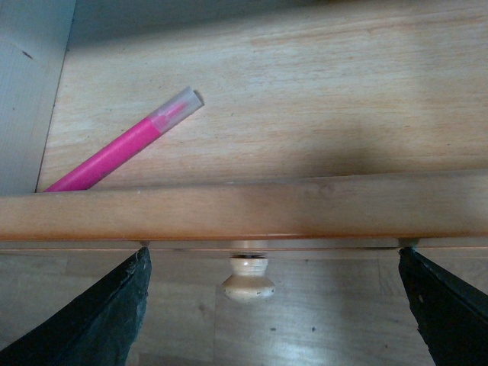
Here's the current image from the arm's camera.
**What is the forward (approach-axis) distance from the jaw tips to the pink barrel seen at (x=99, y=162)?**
11.1 cm.

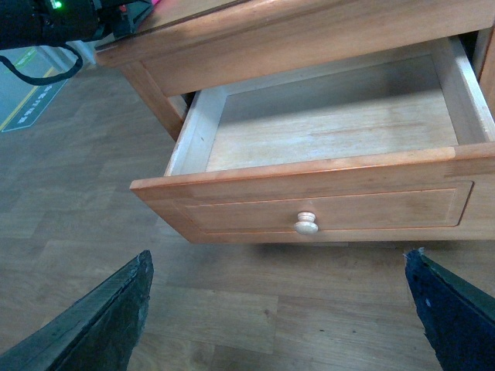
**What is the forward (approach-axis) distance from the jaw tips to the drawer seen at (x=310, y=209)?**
18.9 cm.

